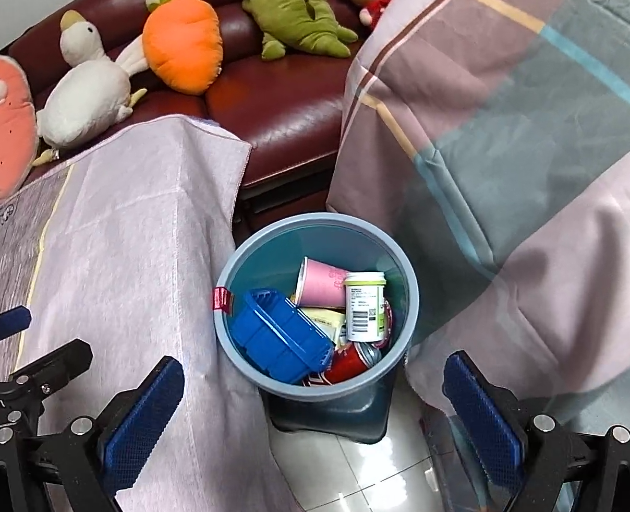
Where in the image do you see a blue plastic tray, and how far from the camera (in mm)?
(277, 341), 330 mm

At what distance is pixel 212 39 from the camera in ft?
2.435

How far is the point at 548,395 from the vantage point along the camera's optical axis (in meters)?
0.198

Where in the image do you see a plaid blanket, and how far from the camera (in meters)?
[554,140], 0.196 meters

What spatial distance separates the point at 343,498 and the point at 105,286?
617mm

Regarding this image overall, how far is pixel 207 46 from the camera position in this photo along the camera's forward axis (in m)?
0.740

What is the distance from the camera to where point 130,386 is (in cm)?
24.4

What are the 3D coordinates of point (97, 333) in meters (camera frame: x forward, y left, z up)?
(0.279, 0.233, -0.081)

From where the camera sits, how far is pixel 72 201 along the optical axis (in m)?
0.424

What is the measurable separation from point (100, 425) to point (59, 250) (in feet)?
1.429

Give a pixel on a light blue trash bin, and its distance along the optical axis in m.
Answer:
(235, 265), 0.394 m

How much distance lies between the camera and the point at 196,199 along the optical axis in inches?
16.83

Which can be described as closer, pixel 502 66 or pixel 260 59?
pixel 502 66

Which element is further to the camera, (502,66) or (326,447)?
(326,447)

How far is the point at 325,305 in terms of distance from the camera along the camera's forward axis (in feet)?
1.467

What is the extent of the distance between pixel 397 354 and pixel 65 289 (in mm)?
404

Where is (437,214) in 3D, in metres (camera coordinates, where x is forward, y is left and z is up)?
(0.303, -0.122, 0.042)

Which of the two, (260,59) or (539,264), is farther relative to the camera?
(260,59)

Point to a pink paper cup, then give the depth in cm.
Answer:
(322, 283), 43.4 cm

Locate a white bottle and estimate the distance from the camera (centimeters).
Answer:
[364, 307], 39.4 centimeters

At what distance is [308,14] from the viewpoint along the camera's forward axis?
677mm

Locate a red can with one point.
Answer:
(353, 364)

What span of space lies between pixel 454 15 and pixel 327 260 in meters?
0.380
